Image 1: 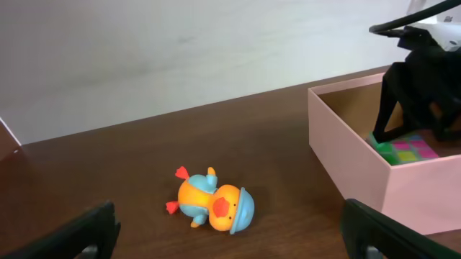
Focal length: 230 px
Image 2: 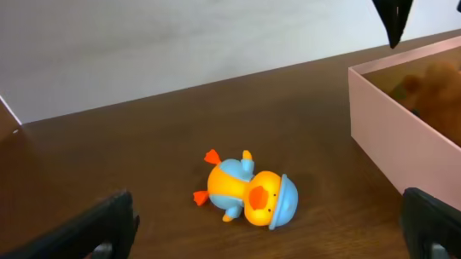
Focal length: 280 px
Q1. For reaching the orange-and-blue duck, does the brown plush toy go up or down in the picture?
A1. down

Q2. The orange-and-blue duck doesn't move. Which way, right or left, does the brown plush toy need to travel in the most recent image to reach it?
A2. left

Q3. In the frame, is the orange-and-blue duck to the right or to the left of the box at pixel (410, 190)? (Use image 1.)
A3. left

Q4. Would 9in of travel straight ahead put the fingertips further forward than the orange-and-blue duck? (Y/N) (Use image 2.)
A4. Y

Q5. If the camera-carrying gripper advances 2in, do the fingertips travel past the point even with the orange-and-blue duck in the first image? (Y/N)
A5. N

